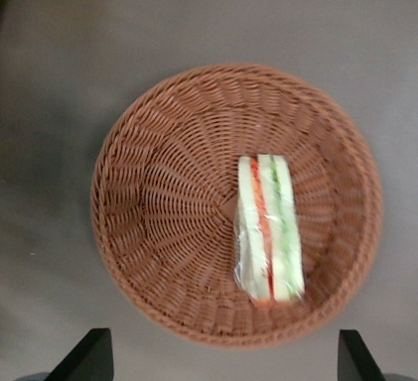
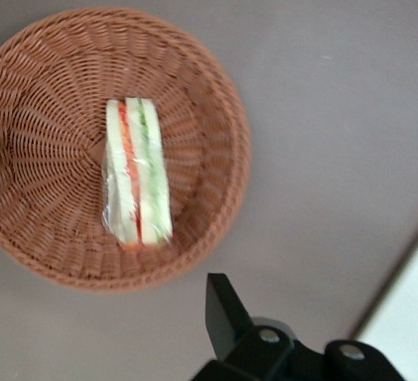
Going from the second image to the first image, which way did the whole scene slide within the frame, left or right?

Right.

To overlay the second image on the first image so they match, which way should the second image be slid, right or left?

Right.

